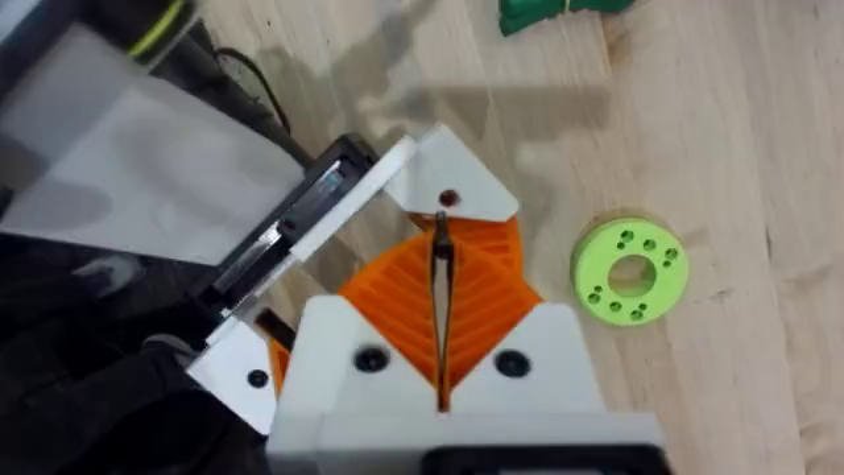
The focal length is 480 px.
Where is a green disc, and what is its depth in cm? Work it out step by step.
Pixel: (628, 244)
Opposite edges: (572, 271), (687, 271)
Size in the image = 687 - 572 = 115 px
True size: about 8.6 cm
Depth = focal length * true size / size in the image = 480 * 8.6 / 115 = 35.9 cm
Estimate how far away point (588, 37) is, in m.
0.350
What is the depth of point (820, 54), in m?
0.345
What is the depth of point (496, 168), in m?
0.376
